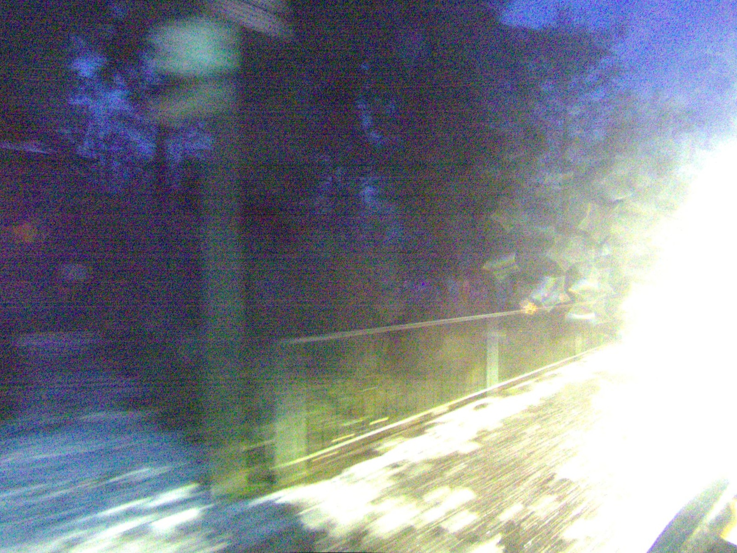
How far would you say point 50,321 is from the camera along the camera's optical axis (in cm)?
792

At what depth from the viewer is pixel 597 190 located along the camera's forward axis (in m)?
29.9

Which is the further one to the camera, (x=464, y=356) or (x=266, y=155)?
(x=464, y=356)

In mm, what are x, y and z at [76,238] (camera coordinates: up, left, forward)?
(881, 6924, 10341)

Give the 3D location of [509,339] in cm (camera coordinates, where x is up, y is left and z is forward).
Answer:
(-73, -170, 571)

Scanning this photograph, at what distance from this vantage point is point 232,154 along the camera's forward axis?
2758 millimetres

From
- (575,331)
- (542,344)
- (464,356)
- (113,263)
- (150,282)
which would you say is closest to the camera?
(150,282)

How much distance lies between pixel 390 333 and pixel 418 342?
58cm

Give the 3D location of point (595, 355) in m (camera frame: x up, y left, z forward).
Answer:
(-1.28, -3.82, 8.06)

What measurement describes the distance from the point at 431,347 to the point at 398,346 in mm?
978

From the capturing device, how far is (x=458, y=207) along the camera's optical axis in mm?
6047

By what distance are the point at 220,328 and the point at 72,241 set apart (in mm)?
8051

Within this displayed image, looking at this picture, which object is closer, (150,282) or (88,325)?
(150,282)

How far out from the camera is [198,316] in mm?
3970

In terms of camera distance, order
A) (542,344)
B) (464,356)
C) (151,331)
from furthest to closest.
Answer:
(464,356), (542,344), (151,331)

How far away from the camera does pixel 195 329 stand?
406cm

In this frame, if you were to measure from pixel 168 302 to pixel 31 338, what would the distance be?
4484 mm

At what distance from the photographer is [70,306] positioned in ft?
26.6

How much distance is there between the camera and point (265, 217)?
7777 millimetres

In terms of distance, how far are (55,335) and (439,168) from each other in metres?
6.83

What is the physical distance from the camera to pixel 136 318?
14.1 feet

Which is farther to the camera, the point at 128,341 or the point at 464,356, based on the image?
the point at 464,356

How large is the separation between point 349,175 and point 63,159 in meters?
6.52
